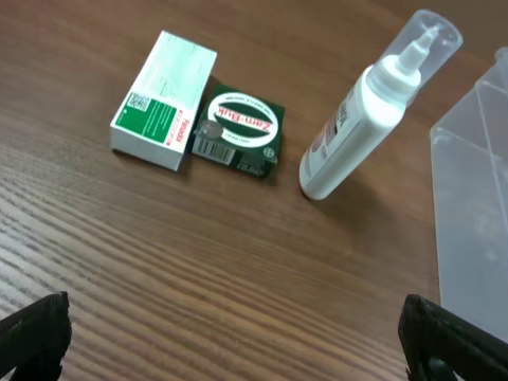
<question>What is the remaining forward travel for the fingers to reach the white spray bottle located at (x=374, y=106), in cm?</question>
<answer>13.2 cm in the pointing direction.</answer>
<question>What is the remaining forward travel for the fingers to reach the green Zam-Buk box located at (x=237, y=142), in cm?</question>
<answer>17.0 cm in the pointing direction.</answer>
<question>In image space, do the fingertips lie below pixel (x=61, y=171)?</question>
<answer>Yes.</answer>
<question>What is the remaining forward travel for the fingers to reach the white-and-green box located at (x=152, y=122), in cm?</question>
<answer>16.1 cm in the pointing direction.</answer>
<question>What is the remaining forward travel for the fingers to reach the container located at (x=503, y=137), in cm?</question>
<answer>17.8 cm in the pointing direction.</answer>
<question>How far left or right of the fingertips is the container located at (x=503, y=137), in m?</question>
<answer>0.202 m to the right, roughly.</answer>
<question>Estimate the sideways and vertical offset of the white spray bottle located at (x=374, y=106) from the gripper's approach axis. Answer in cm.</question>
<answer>Shift 8.2 cm to the right and 2.8 cm up.</answer>
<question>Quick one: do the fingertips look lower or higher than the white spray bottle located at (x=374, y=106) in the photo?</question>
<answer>The fingertips are lower in the photo.</answer>
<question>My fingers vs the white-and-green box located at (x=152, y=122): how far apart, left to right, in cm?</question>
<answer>From here, 5.7 cm to the left.</answer>
